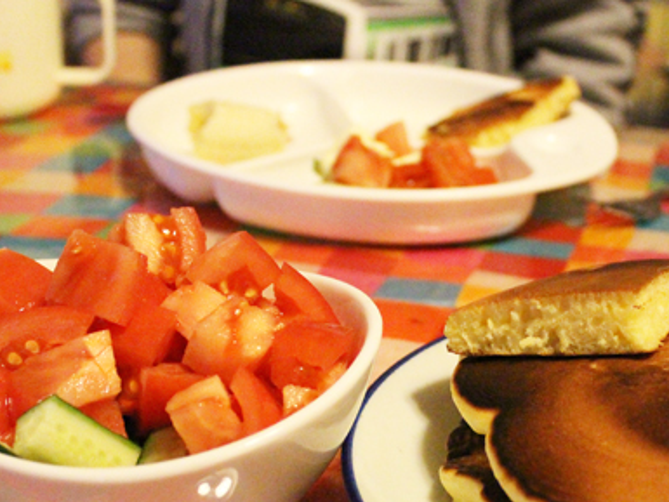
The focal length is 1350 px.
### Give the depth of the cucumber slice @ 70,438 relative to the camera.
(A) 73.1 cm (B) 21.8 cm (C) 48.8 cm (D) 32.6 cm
D

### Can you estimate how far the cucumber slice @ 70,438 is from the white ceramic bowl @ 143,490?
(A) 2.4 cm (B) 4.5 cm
A

